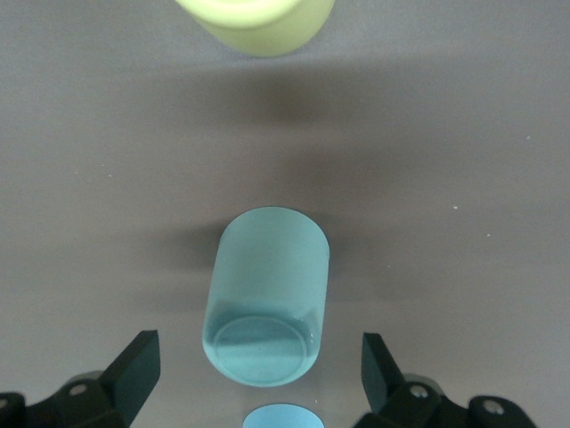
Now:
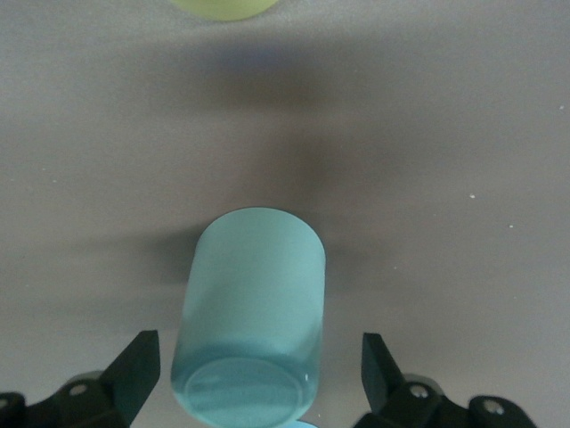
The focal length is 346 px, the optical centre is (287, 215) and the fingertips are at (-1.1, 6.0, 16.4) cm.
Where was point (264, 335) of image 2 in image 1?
[278, 299]
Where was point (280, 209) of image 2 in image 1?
[292, 208]
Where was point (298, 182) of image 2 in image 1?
[309, 187]
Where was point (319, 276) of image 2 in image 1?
[323, 265]
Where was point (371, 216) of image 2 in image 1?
[370, 219]
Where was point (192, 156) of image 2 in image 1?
[224, 162]
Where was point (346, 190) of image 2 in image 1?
[349, 196]
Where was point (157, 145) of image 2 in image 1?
[197, 151]
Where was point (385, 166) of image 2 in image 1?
[382, 177]
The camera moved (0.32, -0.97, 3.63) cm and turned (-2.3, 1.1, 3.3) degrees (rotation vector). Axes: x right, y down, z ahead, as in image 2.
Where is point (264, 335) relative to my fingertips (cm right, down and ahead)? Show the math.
Same point in image 1: (278, 299)
Lens distortion: small
Corrected for the turn = (278, 299) rotated by (2.3, -1.1, -3.3) degrees = (276, 285)
Shift in y = 285 - 335 = -50 px
Pixels from centre = 285 - 215 = 70 px
Depth = (focal length * move down - pixels from centre * move ahead) / shift = (346 * (-0.97) - 70 * 3.63) / (-50) = (-335.62 - 254.1) / (-50) = -589.72 / (-50) = 11.8 cm
Right of the camera = (x - centre x) * depth / focal length = (264 - 287) * 11.8 / 346 = -0.8 cm
Down from the camera = (y - centre y) * depth / focal length = (335 - 215) * 11.8 / 346 = 4.1 cm
From the fingertips = (right, down, depth) - fingertips = (-0.8, 4.1, 11.8) - (-1.1, 6.0, 16.4) = (0.3, -1.9, -4.6) cm
Between the fingers? no
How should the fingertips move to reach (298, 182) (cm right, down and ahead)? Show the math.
Same point in image 1: (309, 187)
Lens distortion: small
Corrected for the turn = (309, 187) rotated by (2.3, -1.1, -3.3) degrees = (300, 172)
Shift in y = 172 - 182 = -10 px
Pixels from centre = 172 - 215 = -43 px
Depth = (focal length * move down - pixels from centre * move ahead) / shift = (346 * (-0.97) - (-43) * 3.63) / (-10) = (-335.62 - (-156.09)) / (-10) = -179.53 / (-10) = 18.0 cm
Right of the camera = (x - centre x) * depth / focal length = (298 - 287) * 18.0 / 346 = 0.6 cm
Down from the camera = (y - centre y) * depth / focal length = (182 - 215) * 18.0 / 346 = -1.7 cm
From the fingertips = (right, down, depth) - fingertips = (0.6, -1.7, 18.0) - (-1.1, 6.0, 16.4) = (1.7, -7.7, 1.6) cm
Between the fingers? no
